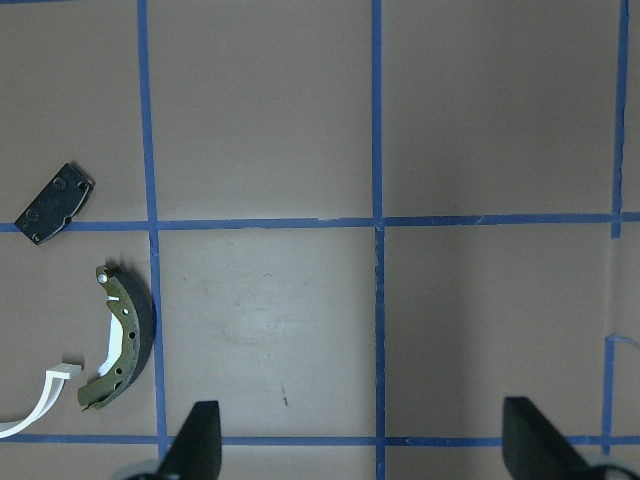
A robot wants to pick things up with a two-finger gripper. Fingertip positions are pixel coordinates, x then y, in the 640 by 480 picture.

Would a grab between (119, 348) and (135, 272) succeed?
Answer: No

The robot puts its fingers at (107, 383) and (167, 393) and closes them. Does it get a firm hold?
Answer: No

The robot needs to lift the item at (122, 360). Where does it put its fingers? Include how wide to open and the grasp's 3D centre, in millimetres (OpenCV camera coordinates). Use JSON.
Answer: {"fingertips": [[101, 334], [160, 346]], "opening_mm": 65, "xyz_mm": [-206, 106, 498]}

